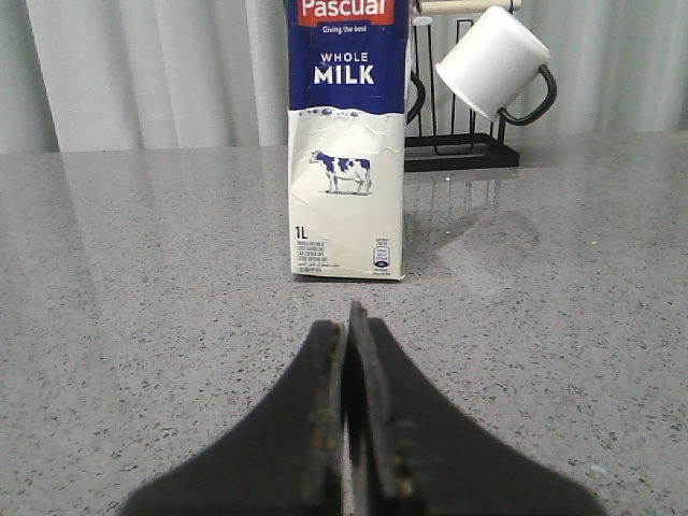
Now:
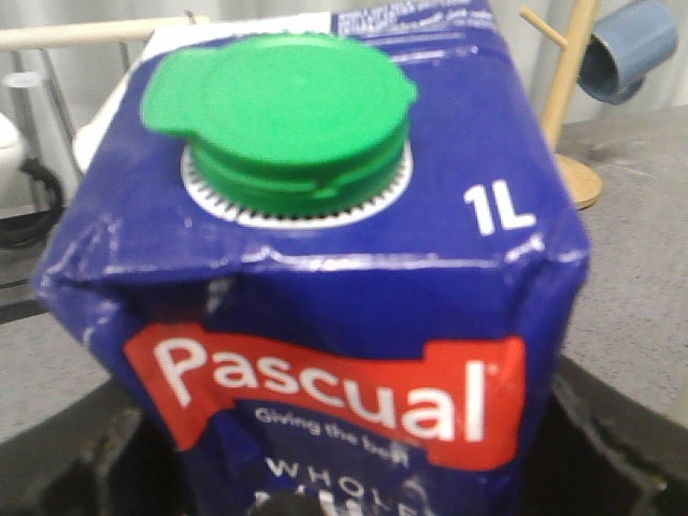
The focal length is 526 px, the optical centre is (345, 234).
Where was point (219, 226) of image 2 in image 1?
out of view
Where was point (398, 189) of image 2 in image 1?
out of view
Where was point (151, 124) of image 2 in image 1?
out of view
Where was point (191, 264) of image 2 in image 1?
out of view
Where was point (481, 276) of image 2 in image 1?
out of view
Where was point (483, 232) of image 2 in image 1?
out of view
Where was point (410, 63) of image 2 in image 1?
out of view
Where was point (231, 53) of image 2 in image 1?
out of view
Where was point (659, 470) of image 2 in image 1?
out of view
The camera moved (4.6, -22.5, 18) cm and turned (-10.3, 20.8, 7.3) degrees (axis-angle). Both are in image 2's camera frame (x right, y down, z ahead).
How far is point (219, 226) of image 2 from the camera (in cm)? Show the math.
In image 1: out of view, so can't triangulate
Estimated depth ≈ 6.2 cm
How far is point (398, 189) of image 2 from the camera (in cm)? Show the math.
In image 1: out of view, so can't triangulate
Estimated depth ≈ 6.3 cm
